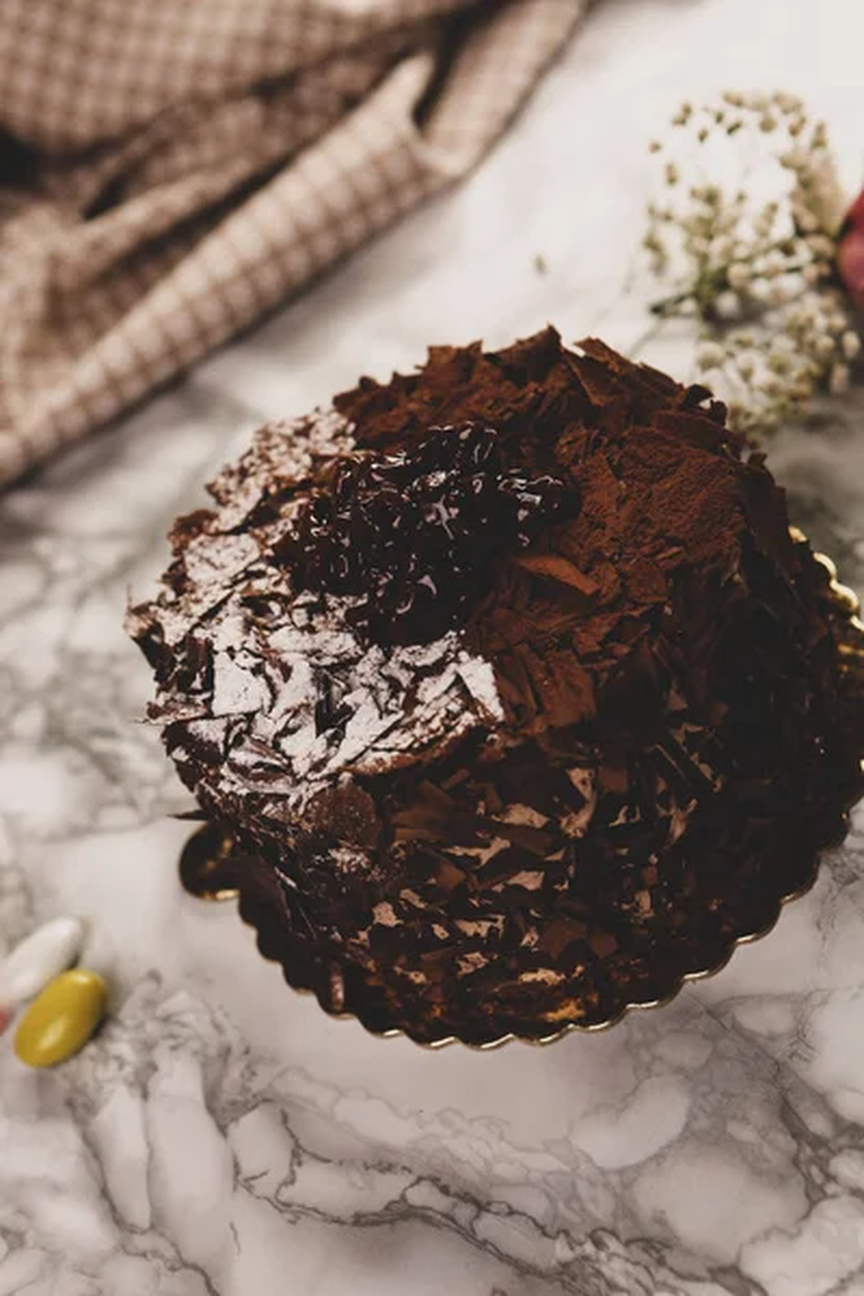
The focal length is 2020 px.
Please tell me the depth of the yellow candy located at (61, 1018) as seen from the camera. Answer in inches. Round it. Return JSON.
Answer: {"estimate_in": 18}
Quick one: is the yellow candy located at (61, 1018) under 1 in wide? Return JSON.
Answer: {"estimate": true}
